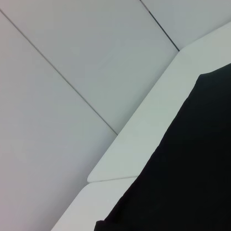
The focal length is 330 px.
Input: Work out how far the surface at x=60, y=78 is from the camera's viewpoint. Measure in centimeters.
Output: approx. 88.5 centimeters
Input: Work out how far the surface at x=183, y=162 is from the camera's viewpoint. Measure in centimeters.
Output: approx. 56.2 centimeters
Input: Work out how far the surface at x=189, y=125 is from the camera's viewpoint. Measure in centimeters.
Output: approx. 65.1 centimeters
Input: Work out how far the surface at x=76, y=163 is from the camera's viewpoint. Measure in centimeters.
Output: approx. 88.1 centimeters
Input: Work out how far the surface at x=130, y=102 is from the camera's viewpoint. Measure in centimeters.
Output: approx. 99.6 centimeters
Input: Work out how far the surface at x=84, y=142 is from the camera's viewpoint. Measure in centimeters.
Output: approx. 90.1 centimeters
